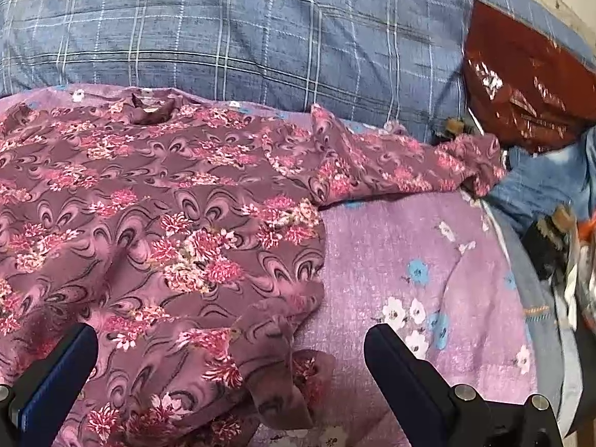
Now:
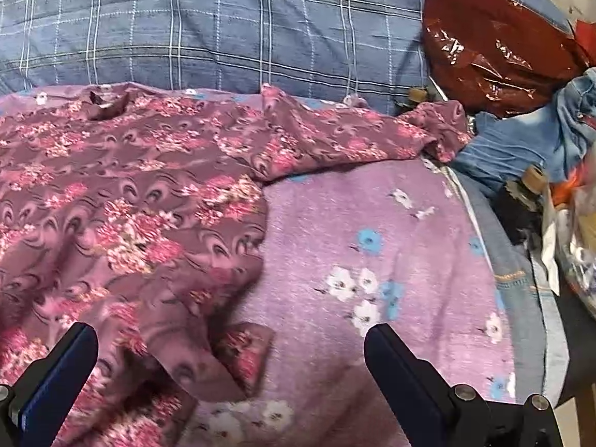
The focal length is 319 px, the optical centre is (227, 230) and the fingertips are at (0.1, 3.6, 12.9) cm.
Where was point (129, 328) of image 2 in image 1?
[216, 359]
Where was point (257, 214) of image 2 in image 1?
[316, 240]
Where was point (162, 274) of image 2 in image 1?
[225, 296]
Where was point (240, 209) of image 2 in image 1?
[300, 233]
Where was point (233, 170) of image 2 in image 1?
[291, 193]
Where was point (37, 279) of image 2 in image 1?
[85, 291]
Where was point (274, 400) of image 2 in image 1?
[331, 425]
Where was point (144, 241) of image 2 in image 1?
[203, 259]
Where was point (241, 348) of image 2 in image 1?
[308, 376]
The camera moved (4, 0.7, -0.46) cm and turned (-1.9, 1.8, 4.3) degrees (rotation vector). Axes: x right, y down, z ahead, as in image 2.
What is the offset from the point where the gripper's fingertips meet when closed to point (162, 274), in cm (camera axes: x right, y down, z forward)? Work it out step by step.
In image 1: (225, 296)
Lens distortion: small
Without the rotation = (225, 296) rotated by (1.9, -1.8, -4.3) degrees = (220, 285)
Shift in x = 220 - 162 = 58 px
Pixels from centre = 220 - 227 = -7 px
Depth = (focal length * move right - pixels from centre * move ahead) / shift = (319 * 4 - (-7) * (-0.46)) / 58 = (1276 - 3.22) / 58 = 1272.78 / 58 = 21.9 cm
Right of the camera = (x - centre x) * depth / focal length = (162 - 227) * 21.9 / 319 = -4.5 cm
Down from the camera = (y - centre y) * depth / focal length = (274 - 230) * 21.9 / 319 = 3.0 cm
From the fingertips = (right, down, depth) - fingertips = (-4.5, 3.0, 21.9) - (0.1, 3.6, 12.9) = (-4.6, -0.6, 9.0) cm
If I closed now, would that point be between the fingertips? no
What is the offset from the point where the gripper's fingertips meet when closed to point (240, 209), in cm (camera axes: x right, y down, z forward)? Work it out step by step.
In image 1: (300, 233)
Lens distortion: small
Without the rotation = (300, 233) rotated by (1.9, -1.8, -4.3) degrees = (289, 217)
Shift in x = 289 - 240 = 49 px
Pixels from centre = 289 - 227 = 62 px
Depth = (focal length * move right - pixels from centre * move ahead) / shift = (319 * 4 - 62 * (-0.46)) / 49 = (1276 - (-28.52)) / 49 = 1304.52 / 49 = 26.6 cm
Right of the camera = (x - centre x) * depth / focal length = (240 - 227) * 26.6 / 319 = 1.1 cm
Down from the camera = (y - centre y) * depth / focal length = (209 - 230) * 26.6 / 319 = -1.8 cm
From the fingertips = (right, down, depth) - fingertips = (1.1, -1.8, 26.6) - (0.1, 3.6, 12.9) = (1.0, -5.4, 13.7) cm
If I closed now, would that point be between the fingertips? no
